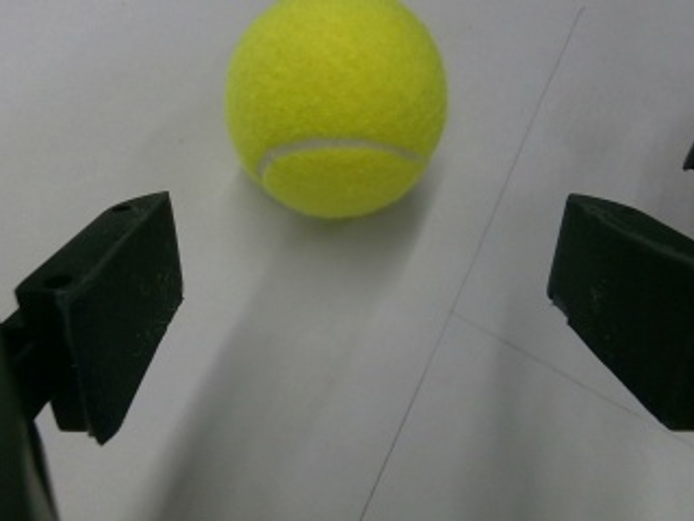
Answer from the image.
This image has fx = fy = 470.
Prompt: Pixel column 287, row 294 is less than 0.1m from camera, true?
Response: no

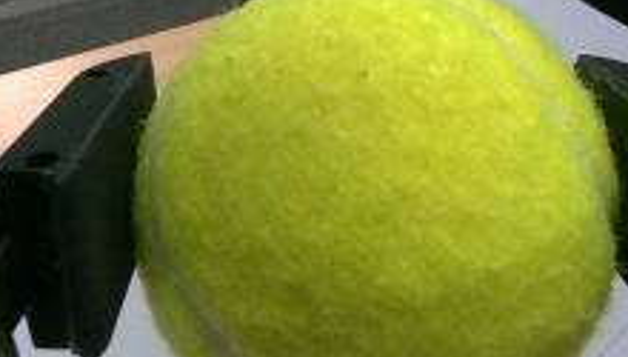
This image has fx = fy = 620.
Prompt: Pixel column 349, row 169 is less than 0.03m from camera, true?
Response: no

